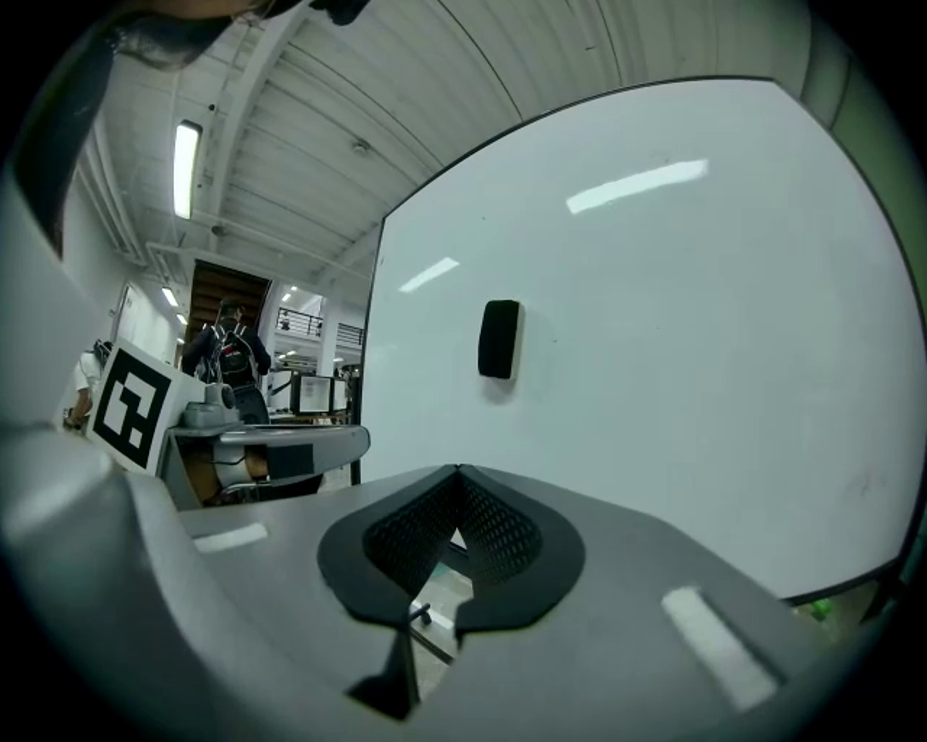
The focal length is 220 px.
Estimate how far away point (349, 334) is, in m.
3.540
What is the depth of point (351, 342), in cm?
355.7
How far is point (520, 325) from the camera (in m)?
0.301
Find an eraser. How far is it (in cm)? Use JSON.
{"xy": [498, 341], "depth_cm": 29.3}
